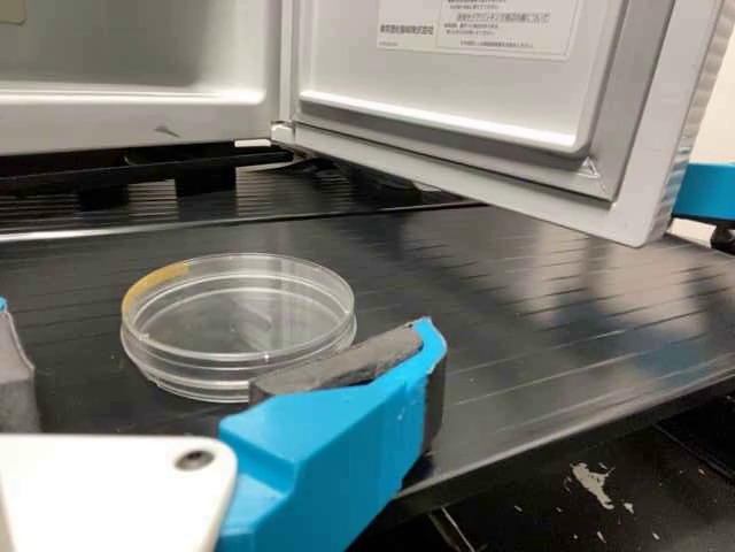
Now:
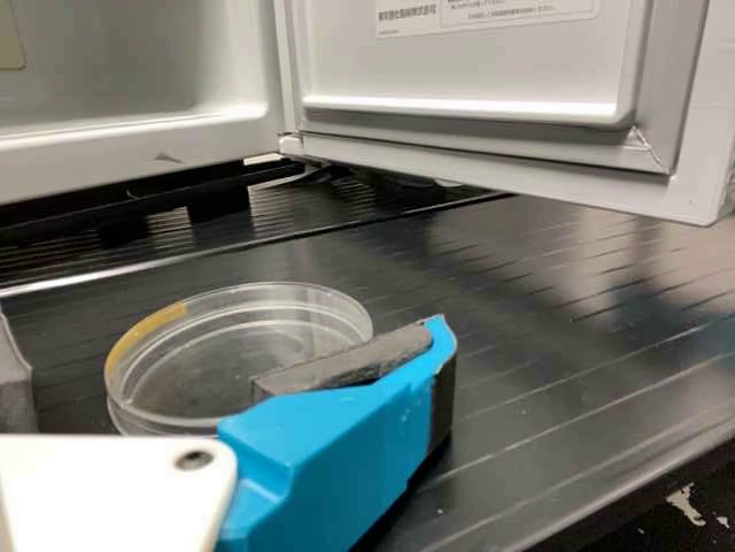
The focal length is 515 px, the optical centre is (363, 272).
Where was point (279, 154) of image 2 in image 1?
[270, 141]
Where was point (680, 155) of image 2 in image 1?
[622, 186]
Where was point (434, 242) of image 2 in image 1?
[407, 238]
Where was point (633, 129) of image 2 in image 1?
[587, 159]
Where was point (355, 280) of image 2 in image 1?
[335, 262]
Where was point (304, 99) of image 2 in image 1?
[301, 93]
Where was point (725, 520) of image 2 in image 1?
[630, 506]
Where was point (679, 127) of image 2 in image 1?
[623, 162]
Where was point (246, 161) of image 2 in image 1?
[237, 143]
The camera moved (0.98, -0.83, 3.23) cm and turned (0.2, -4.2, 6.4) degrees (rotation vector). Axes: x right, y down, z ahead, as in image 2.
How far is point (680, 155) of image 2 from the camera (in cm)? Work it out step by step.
Match in image 1: (622, 186)
Lens distortion: small
With the camera's turn undone = (622, 186) rotated by (-0.2, 4.2, -6.4) degrees = (659, 153)
Shift in x = 659 − 680 = -21 px
Pixels from centre = 659 − 363 = 296 px
Depth = (focal length × move right − pixels from centre × move ahead) ÷ shift = (515 × 0.98 − 296 × 3.23) ÷ (-21) = (504.7 − 956.08) ÷ (-21) = -451.38 ÷ (-21) = 21.5 cm
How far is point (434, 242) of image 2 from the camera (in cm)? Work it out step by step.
Match in image 1: (407, 238)
Lens distortion: small
With the camera's turn undone = (407, 238) rotated by (-0.2, 4.2, -6.4) degrees = (441, 233)
Shift in y = 233 − 242 = -9 px, too small to triangulate
Depth ≈ 33.4 cm
